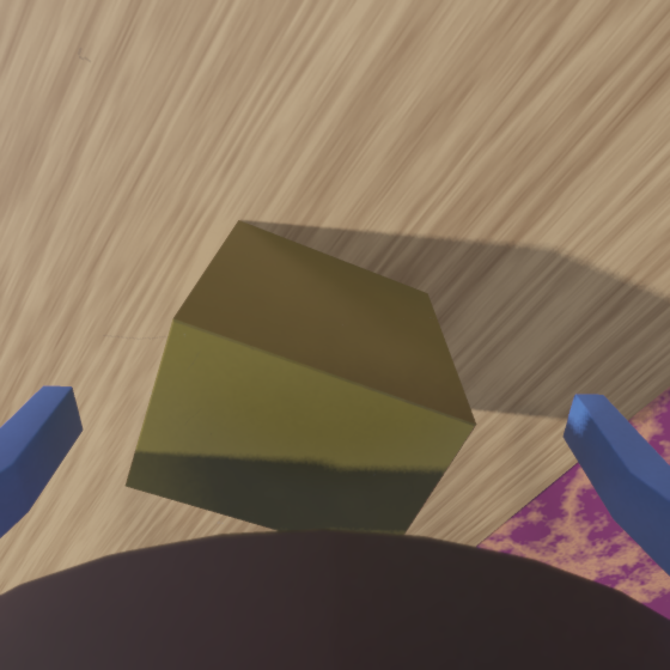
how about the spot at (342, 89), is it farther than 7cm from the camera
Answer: yes
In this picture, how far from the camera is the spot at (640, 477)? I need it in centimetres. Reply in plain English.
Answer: Looks like 9.1cm.
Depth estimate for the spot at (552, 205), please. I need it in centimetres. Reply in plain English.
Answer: Somewhere near 13.5cm.
